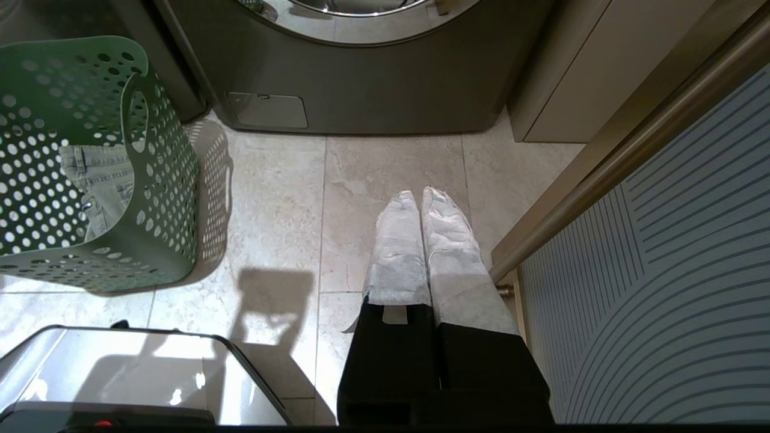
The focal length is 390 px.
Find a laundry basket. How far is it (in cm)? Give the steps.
Position in the image: (84, 97)
Endpoints: (99, 36), (99, 291)
Size in pixels = 291 - 36 = 255 px
Actual size ~ 44.8 cm
Depth = focal length * actual size / size in pixels = 390 * 44.8 / 255 = 68.5 cm
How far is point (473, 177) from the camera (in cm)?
91.8
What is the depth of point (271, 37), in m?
0.68
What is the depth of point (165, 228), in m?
0.65
